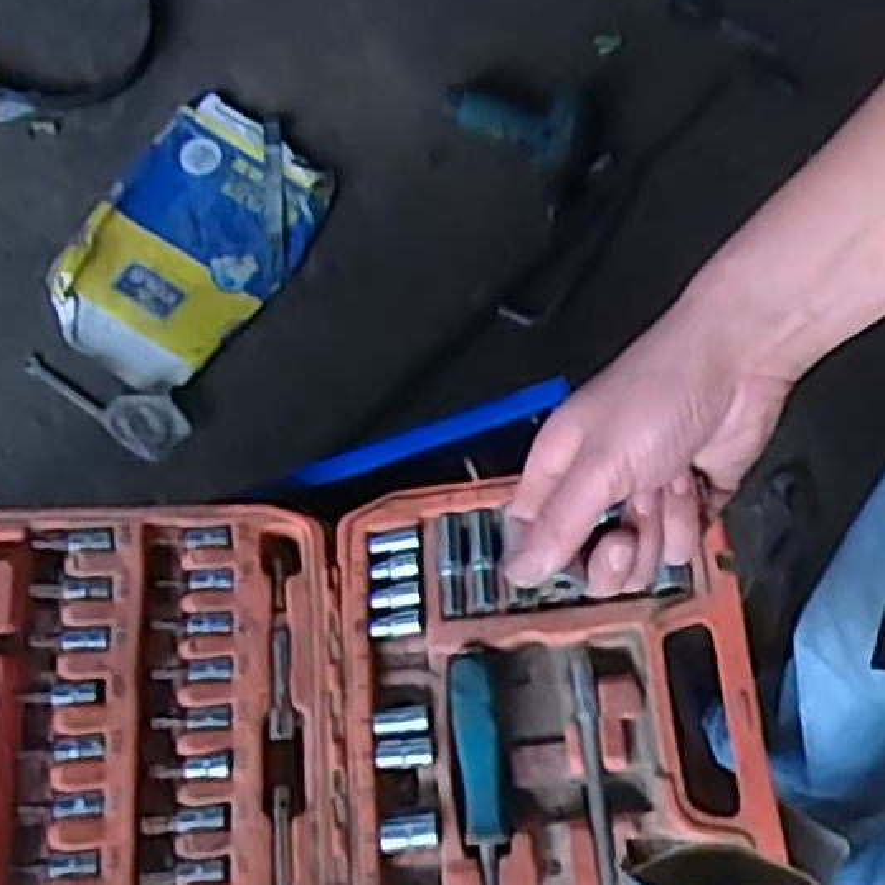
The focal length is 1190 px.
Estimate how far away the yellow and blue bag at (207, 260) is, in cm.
143.2
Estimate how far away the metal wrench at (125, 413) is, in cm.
131.2
